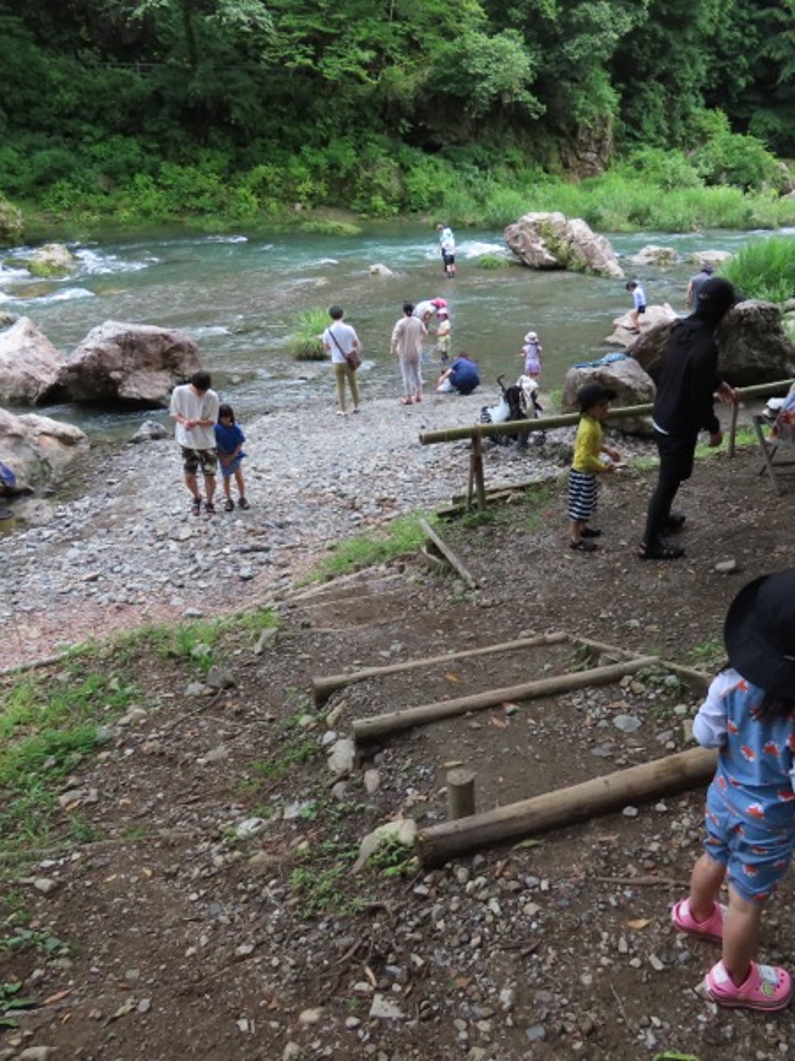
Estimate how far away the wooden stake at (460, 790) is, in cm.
344.3
